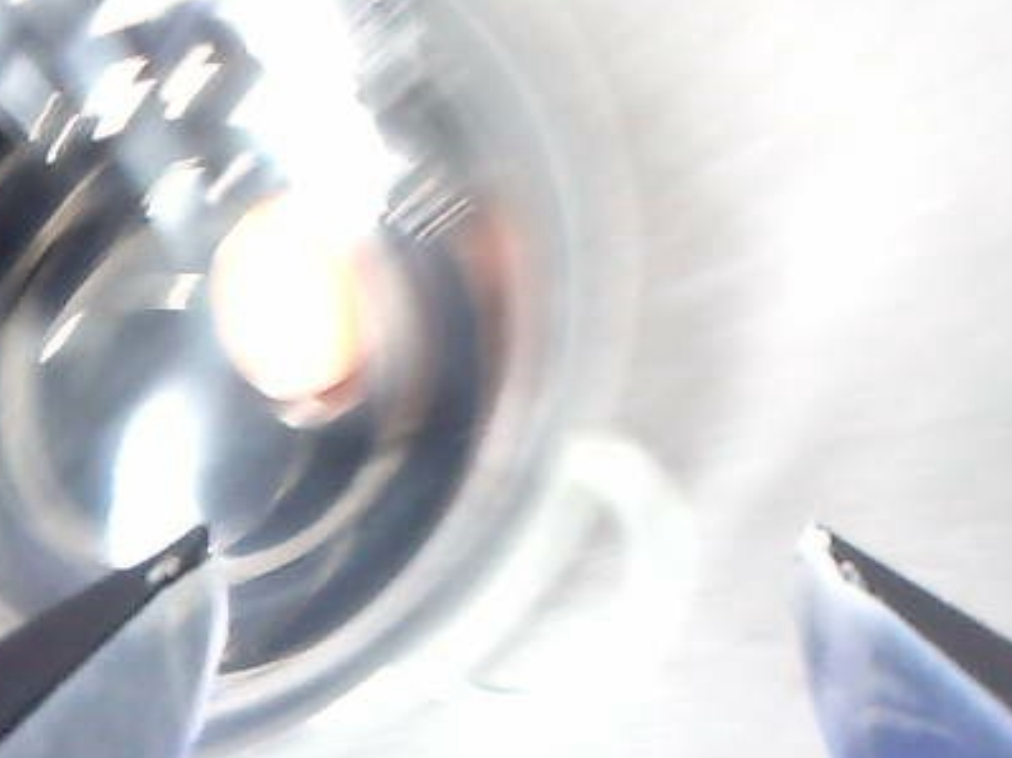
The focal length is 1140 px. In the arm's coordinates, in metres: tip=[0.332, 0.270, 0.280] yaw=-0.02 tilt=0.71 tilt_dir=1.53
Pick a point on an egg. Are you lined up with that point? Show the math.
Egg: pixel (300, 308)
Spot straight below the gripper: (491, 642)
Error right in the picture ≈ -0.065 m
Error up in the picture ≈ 0.117 m
Picture right, in the arm's axes = (cos(yaw), sin(yaw)) = (cos(-0.02), sin(-0.02)) = (1.000, -0.020)
Picture up, in the arm's axes = (-sin(yaw), cos(yaw)) = (0.020, 1.000)
Move = error right · picture right + error up · picture up = -0.065 · (1.000, -0.020) + 0.117 · (0.020, 1.000) = (-0.063, 0.118) m
Target = tip + move = (0.332, 0.270) + (-0.063, 0.118) = (0.269, 0.388) m
Distance to move = √((-0.063)² + 0.118²) = 0.134 m
Lined up (within 0.02 m)? 0.134 ≥ 0.02, so no
